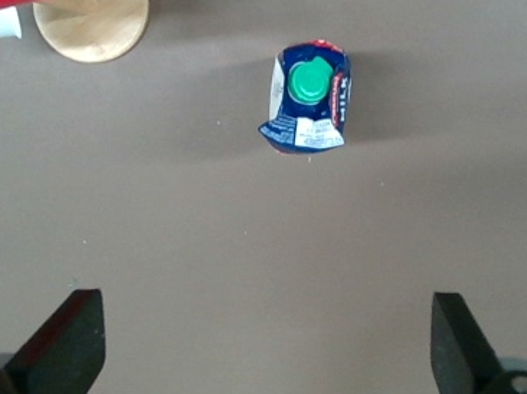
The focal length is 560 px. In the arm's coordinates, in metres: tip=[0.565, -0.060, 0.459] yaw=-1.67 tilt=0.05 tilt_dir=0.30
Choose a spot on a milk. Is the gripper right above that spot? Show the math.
Milk: pixel (308, 99)
Where the gripper would land: (302, 153)
Error right in the picture ≈ 0.011 m
Error up in the picture ≈ 0.062 m
Picture right, in the arm's axes = (cos(yaw), sin(yaw)) = (cos(-1.67), sin(-1.67)) = (-0.099, -0.995)
Picture up, in the arm's axes = (-sin(yaw), cos(yaw)) = (0.995, -0.099)
Move = error right × picture right + error up × picture up = 0.011 × (-0.099, -0.995) + 0.062 × (0.995, -0.099) = (0.061, -0.017) m
Goal = tip + move = (0.565, -0.060) + (0.061, -0.017) = (0.626, -0.077) m
Length of the move = √(0.061² + (-0.017)²) = 0.063 m
Lined up (within 0.02 m)? 0.063 ≥ 0.02, so no
